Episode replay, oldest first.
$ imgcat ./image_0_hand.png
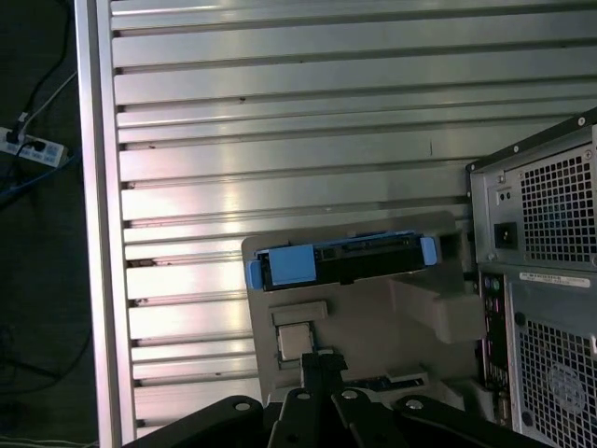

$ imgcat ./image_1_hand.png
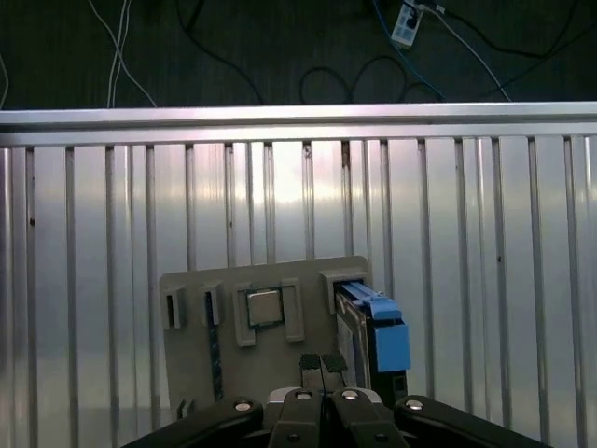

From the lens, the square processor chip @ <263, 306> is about 35.6 cm away.
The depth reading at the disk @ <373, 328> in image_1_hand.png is 21.9 cm.
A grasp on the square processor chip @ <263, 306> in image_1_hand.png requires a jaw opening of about 3.1 cm.
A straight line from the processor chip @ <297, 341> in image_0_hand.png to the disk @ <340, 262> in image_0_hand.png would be 16.2 cm long.
